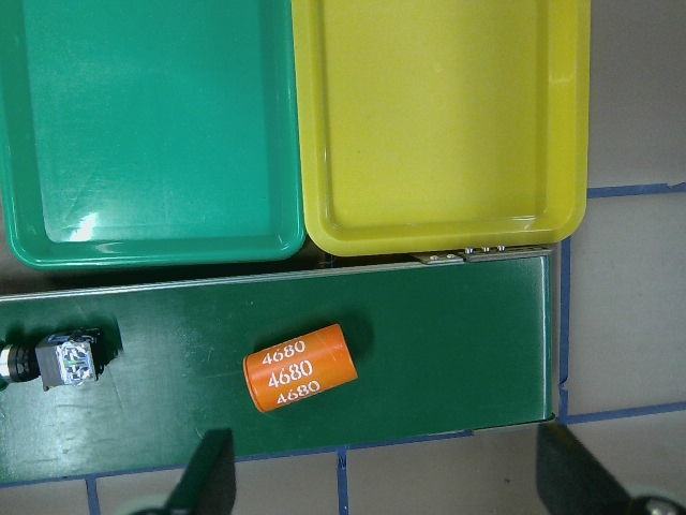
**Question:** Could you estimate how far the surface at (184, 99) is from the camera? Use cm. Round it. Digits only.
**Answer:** 44

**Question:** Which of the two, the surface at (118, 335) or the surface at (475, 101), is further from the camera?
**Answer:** surface at (475, 101)

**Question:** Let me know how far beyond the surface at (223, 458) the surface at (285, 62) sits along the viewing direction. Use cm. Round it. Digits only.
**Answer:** 30

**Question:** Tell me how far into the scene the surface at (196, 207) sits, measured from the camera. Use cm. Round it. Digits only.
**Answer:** 45

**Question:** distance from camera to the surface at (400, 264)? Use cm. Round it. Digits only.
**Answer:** 42

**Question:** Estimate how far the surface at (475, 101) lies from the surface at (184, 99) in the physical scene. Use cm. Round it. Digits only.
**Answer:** 26

